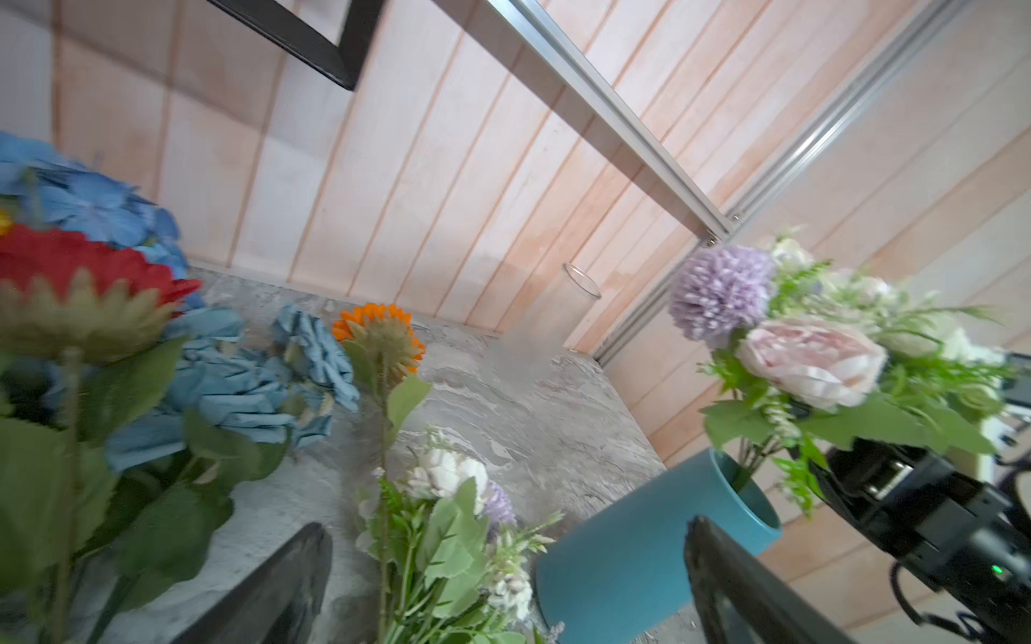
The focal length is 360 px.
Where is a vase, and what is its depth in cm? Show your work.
Pixel: (614, 584)
Endpoints: (545, 620), (758, 487)
Size in pixels = √((758 - 545)² + (620 - 487)²) = 251 px
Actual size ≈ 22.4 cm
Depth = focal length · actual size / size in pixels = 360 · 22.4 / 251 = 32.1 cm
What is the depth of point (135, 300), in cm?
18.8
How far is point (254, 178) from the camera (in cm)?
39.4
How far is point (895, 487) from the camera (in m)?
0.232
